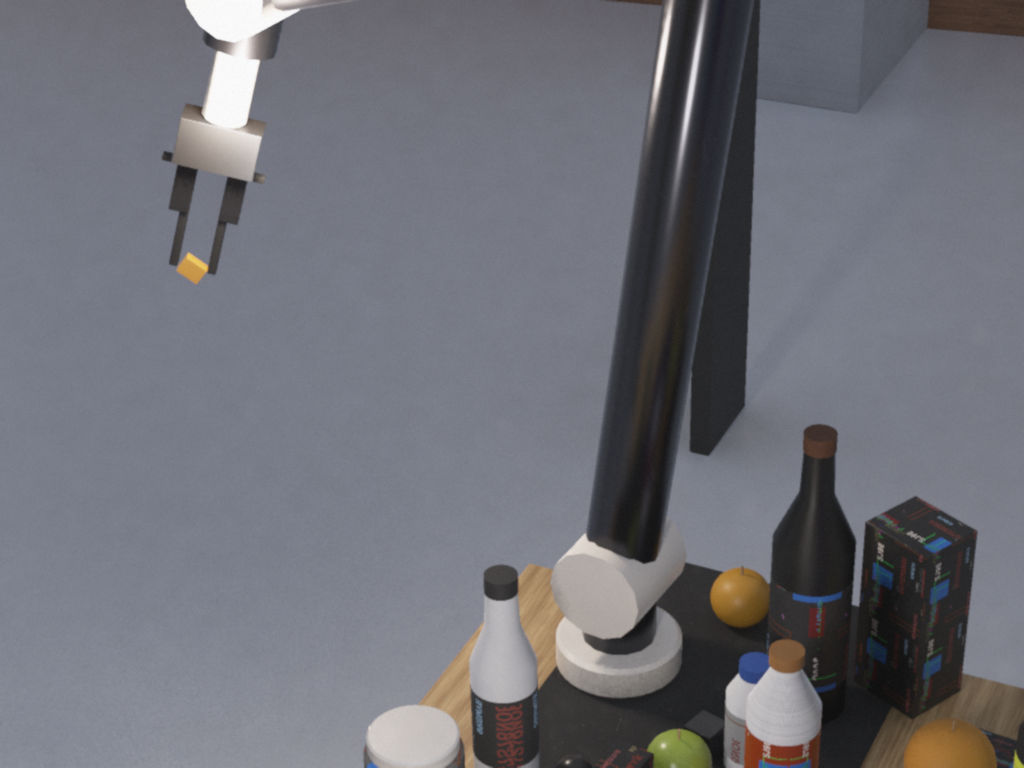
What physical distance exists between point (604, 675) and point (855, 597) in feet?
4.057

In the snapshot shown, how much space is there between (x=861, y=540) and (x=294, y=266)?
1.378 m

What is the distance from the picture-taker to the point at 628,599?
77.63 inches

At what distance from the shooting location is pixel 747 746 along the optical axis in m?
1.827

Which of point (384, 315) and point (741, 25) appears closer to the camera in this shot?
point (741, 25)

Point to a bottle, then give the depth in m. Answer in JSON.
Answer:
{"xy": [503, 680], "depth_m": 1.841}

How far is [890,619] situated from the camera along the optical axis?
1975 mm

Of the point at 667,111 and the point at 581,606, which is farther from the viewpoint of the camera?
the point at 581,606

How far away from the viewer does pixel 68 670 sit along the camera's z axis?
10.074 ft

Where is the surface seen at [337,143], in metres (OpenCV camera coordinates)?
(-0.384, -0.530, 4.671)

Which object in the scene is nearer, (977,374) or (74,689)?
(74,689)

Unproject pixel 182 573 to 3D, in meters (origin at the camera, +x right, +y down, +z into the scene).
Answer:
(-0.509, 0.293, 3.273)

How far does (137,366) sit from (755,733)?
7.337 ft

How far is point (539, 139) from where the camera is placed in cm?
466.6

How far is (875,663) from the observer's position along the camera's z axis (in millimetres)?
2014

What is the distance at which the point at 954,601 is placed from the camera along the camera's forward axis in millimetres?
1963

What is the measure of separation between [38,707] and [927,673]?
1.479 metres

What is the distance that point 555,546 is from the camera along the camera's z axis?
3.314 m
